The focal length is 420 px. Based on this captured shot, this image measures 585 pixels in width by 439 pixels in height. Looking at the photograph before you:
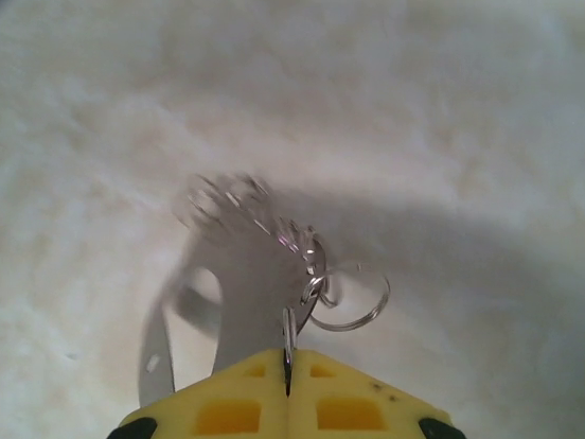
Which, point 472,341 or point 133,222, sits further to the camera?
point 133,222

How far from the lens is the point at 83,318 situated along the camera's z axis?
0.806ft

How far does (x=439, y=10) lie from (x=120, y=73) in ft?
0.814

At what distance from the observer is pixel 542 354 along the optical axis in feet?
0.511

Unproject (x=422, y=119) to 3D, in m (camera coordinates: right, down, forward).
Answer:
(0.067, -0.052, 0.216)

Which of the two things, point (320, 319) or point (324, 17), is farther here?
point (324, 17)

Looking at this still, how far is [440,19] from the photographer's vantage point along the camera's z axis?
0.782 feet

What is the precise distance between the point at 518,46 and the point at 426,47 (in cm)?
4.7

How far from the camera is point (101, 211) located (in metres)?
0.279

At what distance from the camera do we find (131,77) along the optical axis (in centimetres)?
33.0

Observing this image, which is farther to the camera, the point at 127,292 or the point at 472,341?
the point at 127,292

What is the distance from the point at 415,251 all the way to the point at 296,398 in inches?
5.21

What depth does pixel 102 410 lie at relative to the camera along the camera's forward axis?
21.5 centimetres

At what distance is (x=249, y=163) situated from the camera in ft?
0.811

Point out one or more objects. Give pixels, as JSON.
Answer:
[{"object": "keyring", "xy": [250, 276]}]

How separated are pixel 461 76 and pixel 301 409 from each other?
20.3cm

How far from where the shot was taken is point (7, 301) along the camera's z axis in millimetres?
276

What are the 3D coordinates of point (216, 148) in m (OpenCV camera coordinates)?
(-0.048, -0.044, 0.262)
